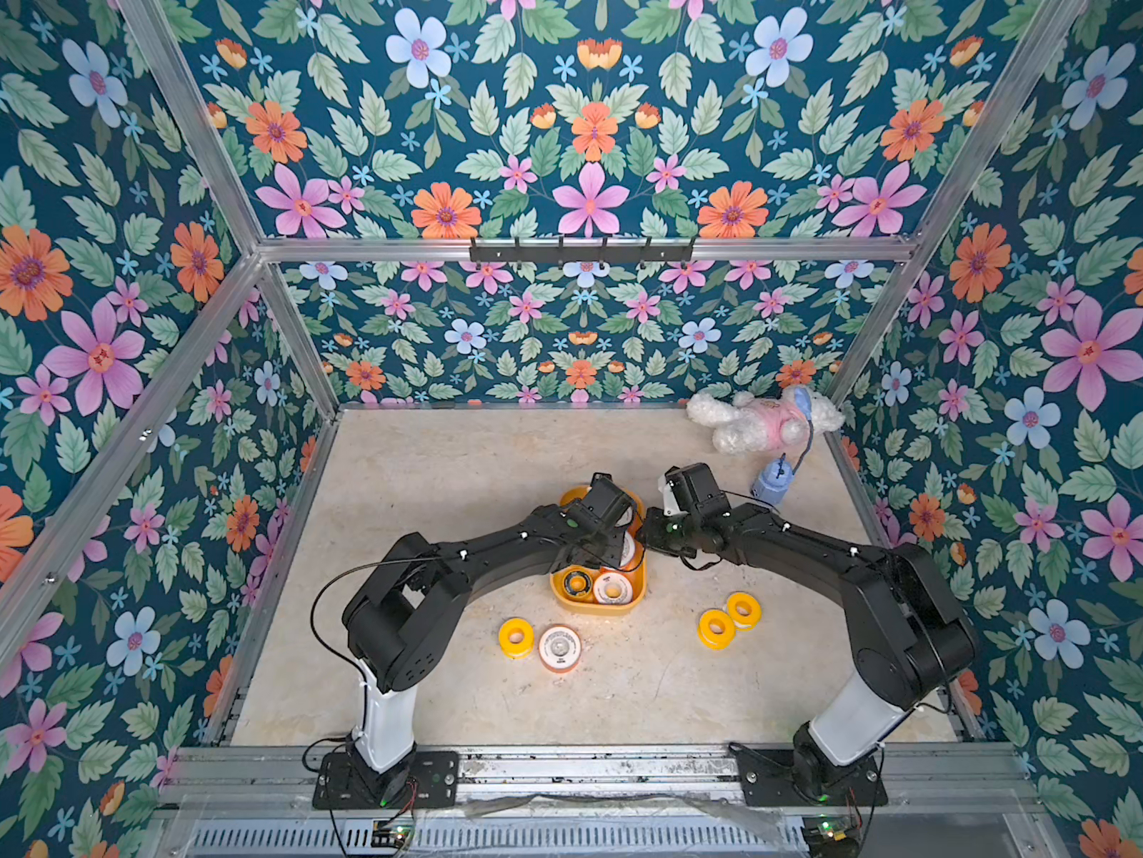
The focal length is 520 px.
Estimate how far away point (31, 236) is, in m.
0.570
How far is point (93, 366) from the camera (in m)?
0.646
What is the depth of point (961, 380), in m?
0.876
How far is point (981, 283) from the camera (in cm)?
83.6
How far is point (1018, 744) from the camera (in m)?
0.773
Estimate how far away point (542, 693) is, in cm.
83.5
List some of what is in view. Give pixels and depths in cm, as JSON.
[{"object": "white plush toy pink shirt", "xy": [741, 423], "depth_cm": 105.5}, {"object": "aluminium front rail", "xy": [477, 764], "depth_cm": 77.1}]
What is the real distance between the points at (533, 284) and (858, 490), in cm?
81.9
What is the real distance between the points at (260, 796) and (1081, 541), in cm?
117.0
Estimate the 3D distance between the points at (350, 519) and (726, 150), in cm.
93.4
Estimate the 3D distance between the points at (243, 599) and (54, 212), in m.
0.644
